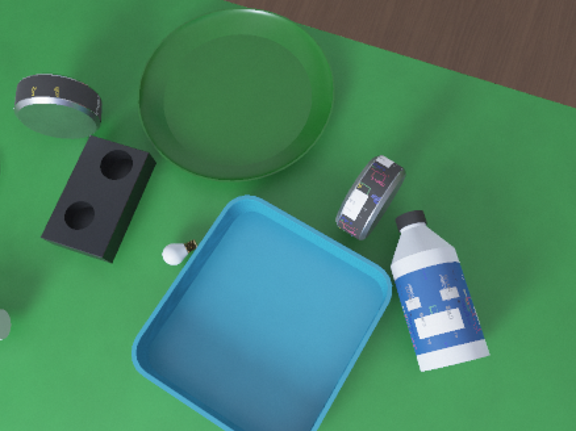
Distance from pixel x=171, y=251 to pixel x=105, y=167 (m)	0.131
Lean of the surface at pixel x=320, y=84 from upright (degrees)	63
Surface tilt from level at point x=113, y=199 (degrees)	0
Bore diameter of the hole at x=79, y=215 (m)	0.032
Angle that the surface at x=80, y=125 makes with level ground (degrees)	90
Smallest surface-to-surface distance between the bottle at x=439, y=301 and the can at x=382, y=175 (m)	0.014
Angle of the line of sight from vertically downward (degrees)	19
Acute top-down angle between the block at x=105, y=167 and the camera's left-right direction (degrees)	71
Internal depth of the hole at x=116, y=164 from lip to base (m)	0.023
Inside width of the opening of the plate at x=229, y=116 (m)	0.224
